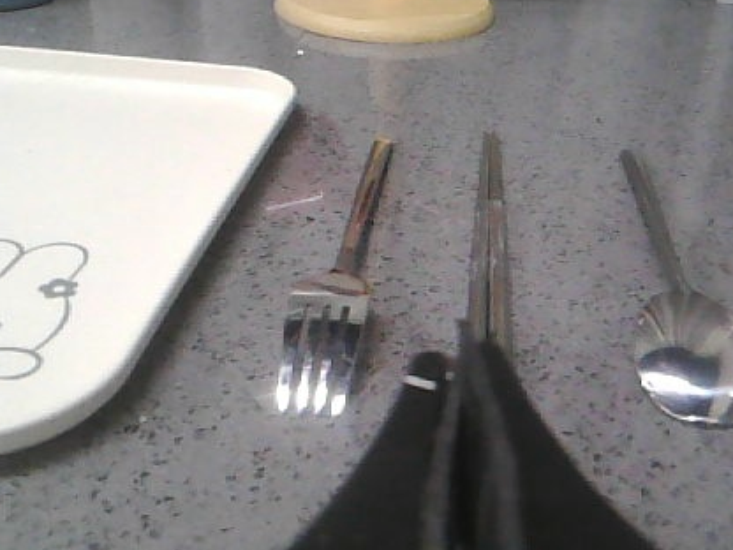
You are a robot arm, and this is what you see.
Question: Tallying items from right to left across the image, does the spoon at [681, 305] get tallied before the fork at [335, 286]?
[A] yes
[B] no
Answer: A

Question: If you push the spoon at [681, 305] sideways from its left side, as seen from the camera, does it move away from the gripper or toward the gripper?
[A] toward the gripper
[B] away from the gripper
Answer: B

